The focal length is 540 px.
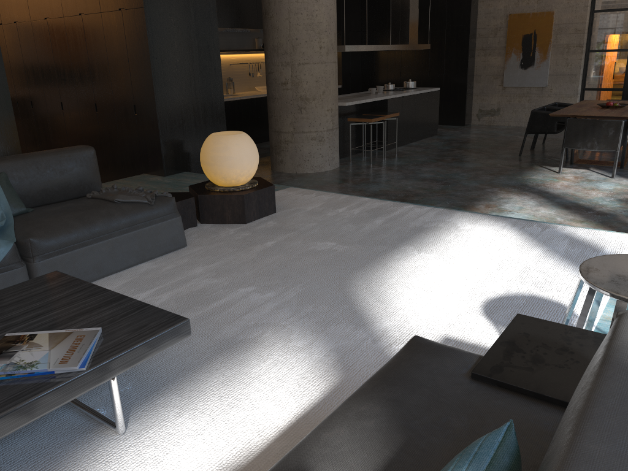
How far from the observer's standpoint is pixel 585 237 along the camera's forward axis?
142 inches

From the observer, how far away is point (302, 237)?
379 cm

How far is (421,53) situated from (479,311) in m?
11.1

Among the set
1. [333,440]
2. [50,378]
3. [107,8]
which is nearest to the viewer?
[333,440]

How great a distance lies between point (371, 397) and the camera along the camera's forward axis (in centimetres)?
140

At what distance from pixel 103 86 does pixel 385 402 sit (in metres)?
5.83

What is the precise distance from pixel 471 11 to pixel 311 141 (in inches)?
241

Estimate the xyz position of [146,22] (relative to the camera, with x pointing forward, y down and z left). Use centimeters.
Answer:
(547, -214, 168)

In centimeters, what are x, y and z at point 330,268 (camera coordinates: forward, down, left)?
(322, 20, -10)

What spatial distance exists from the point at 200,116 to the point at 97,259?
344 cm

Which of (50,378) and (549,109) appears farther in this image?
(549,109)

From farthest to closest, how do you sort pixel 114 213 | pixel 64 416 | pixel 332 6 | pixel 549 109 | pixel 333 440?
pixel 549 109 → pixel 332 6 → pixel 114 213 → pixel 64 416 → pixel 333 440

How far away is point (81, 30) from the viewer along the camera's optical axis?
613 centimetres

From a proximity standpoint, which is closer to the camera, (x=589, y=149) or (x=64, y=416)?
(x=64, y=416)

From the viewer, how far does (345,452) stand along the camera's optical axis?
1.19m

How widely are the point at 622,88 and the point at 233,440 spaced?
11824 mm

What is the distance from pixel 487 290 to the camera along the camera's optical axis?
287 centimetres

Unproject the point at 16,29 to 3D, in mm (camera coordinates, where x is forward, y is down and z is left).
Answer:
(6914, -2616, 3785)

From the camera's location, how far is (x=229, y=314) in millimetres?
2704

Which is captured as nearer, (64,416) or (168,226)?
(64,416)

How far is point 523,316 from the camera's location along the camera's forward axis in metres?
1.76

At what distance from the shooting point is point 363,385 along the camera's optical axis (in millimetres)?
1501

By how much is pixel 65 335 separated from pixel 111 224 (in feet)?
4.82
